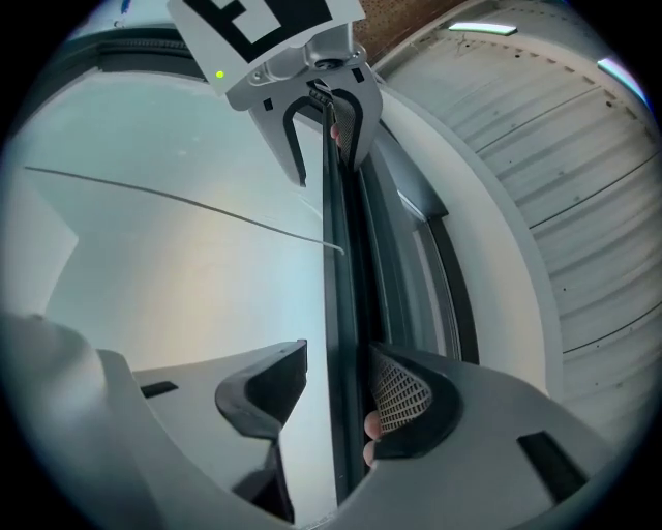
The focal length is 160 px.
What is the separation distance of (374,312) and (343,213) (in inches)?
3.24

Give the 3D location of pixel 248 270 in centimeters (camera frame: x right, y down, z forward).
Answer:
(-8.6, 0.5, 14.6)

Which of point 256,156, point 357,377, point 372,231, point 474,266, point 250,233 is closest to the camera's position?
point 357,377

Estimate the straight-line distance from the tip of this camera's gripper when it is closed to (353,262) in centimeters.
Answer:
6.0

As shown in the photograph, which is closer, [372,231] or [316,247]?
[372,231]

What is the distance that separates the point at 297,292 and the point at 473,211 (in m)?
0.91

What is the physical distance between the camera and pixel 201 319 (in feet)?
0.34

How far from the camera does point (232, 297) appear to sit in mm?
128

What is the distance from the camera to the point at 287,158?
0.13 meters

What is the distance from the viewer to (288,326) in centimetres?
15.2

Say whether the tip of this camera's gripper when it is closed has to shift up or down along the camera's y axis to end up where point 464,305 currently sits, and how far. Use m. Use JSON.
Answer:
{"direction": "down", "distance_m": 0.124}

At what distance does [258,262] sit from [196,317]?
0.08 meters

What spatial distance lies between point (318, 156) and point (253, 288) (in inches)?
11.82

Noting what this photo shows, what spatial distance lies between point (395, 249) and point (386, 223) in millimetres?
24

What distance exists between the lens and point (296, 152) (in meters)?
0.13

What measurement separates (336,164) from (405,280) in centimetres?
12.8

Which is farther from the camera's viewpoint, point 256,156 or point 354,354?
point 256,156

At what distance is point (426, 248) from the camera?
0.70 m

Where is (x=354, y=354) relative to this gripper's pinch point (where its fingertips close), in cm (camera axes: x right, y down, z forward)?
(2.1, 0.8, -0.9)

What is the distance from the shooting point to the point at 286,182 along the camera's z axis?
0.709 feet

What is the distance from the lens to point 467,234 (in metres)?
0.62

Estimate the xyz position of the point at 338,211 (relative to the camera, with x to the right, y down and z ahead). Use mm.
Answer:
(4, -46, 128)

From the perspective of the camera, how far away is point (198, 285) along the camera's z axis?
11.2 cm

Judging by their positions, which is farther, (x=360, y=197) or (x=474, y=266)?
(x=474, y=266)

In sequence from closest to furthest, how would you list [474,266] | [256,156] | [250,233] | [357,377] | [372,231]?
[357,377] < [372,231] < [250,233] < [256,156] < [474,266]

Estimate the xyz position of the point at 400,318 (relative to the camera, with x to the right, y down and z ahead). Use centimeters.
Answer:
(4.8, 3.8, 10.4)

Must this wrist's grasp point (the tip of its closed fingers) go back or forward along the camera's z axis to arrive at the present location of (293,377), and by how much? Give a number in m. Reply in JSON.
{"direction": "back", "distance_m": 0.030}
